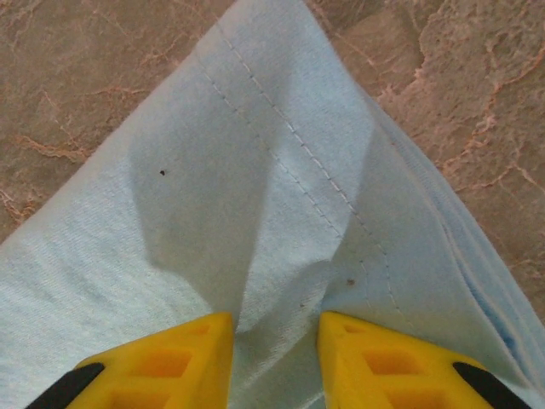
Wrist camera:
[request] Which direction along each gripper axis, and how far, to get the fingertips on the cloth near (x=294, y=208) in cm?
[reply] Right 0.4 cm; up 3.4 cm; forward 0.8 cm
